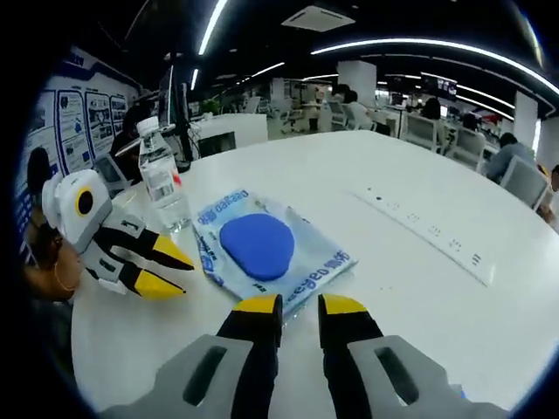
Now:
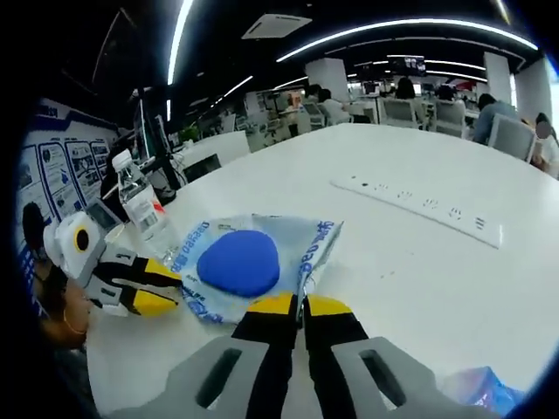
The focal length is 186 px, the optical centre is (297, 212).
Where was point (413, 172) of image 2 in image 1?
[425, 196]
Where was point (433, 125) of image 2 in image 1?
[451, 150]
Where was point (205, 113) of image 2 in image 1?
[230, 89]
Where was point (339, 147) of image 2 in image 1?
[359, 154]
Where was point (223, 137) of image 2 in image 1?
[243, 117]
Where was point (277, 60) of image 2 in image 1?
[311, 52]
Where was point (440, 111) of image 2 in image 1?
[461, 138]
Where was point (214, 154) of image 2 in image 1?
[232, 131]
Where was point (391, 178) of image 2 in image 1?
[404, 197]
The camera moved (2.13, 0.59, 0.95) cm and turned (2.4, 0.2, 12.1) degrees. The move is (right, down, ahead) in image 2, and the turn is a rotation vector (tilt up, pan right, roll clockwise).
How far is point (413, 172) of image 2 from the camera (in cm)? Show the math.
In image 1: (425, 196)
Lens distortion: too large to triangulate
Depth ≈ 31.3 cm
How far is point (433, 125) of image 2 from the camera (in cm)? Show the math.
In image 1: (451, 150)
Lens distortion: too large to triangulate
Depth ≈ 195.3 cm
